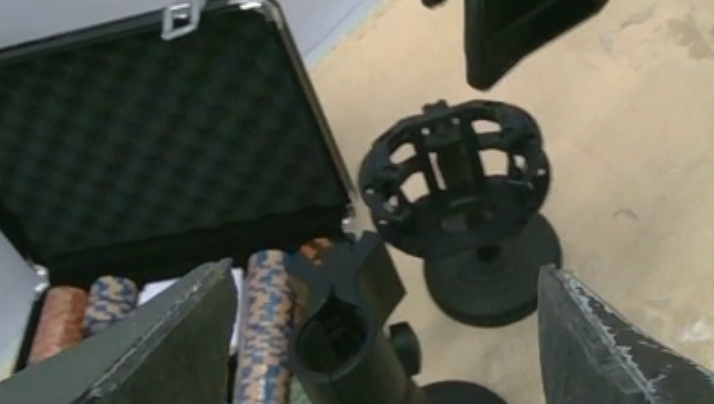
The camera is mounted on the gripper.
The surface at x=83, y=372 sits 98 mm from the camera.
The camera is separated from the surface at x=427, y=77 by 778 mm.
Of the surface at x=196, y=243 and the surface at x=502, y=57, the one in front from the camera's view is the surface at x=502, y=57.
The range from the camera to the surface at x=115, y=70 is 591 mm.
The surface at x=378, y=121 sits 765 mm from the camera.
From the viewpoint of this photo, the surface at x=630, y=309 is 581 mm away.
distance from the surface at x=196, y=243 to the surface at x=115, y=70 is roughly 174 mm
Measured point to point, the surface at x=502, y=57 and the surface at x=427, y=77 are 401 mm apart.
